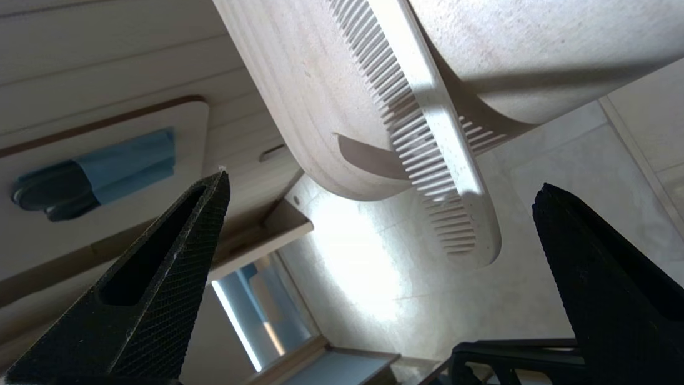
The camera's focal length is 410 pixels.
Which one is more distant from the lens: the point at (148,246) or the point at (207,38)?

The point at (207,38)

Is the distance from the camera to the point at (521,153) smaller than the distance from the camera to the point at (120,380)?

Nope

Which is the more faraway one, the point at (190,8) or the point at (638,362)?

The point at (190,8)

I want to know how far the point at (207,38) is from the point at (148,246).

28.4 inches

